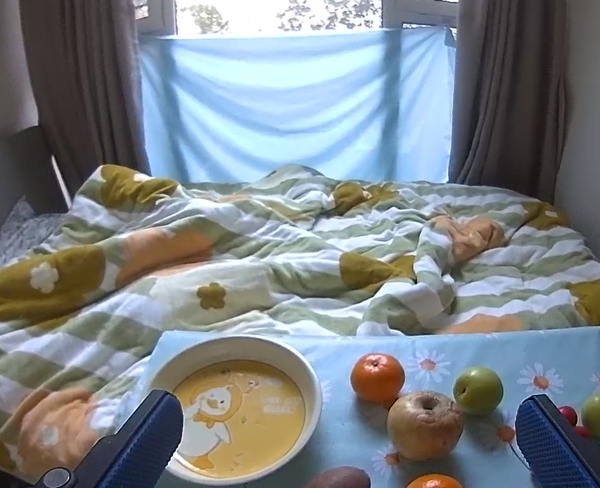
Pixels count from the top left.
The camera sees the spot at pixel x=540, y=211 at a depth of 1.17 metres.
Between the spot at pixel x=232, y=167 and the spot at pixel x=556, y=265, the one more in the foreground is the spot at pixel x=556, y=265.
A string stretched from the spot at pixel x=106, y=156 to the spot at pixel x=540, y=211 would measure 1.65 metres.
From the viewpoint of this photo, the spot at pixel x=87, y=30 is 1.20 metres away.
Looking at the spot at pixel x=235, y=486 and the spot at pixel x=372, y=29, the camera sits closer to the spot at pixel x=235, y=486.
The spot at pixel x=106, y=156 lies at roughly 1.45 metres from the camera.
